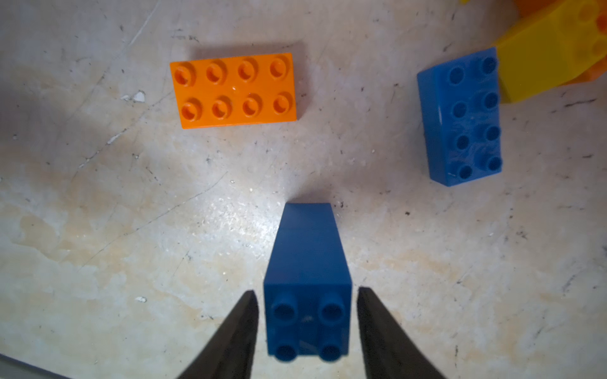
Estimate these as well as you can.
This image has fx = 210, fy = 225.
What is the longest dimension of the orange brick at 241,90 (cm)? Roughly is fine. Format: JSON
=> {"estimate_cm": 6}
